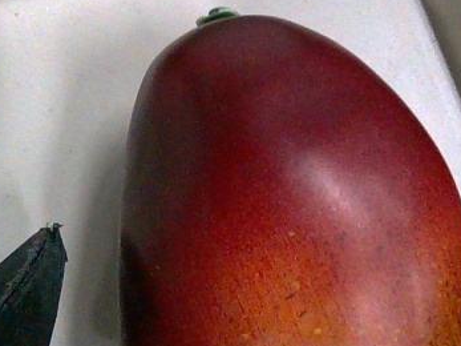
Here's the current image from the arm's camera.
sideways offset of the dark red mango from fingertips (mm) ... 1 to the right
